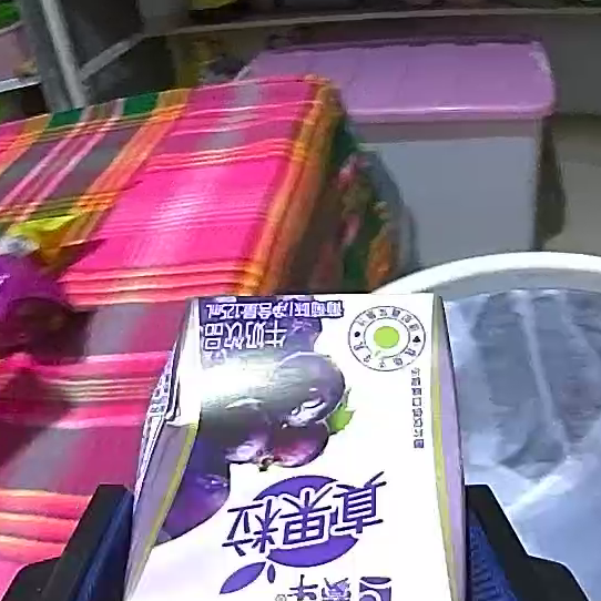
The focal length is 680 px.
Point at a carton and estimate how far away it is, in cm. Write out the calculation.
Pixel: (301, 489)
Edge pixels: (136, 502), (461, 502)
Size in the image = 461 − 136 = 325 px
Actual size ≈ 5.2 cm
Distance = focal length × actual size / size in the image = 680 × 5.2 / 325 = 10.9 cm
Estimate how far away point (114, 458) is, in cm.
23.9
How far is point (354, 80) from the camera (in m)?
1.05
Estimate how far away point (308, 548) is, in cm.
9.8
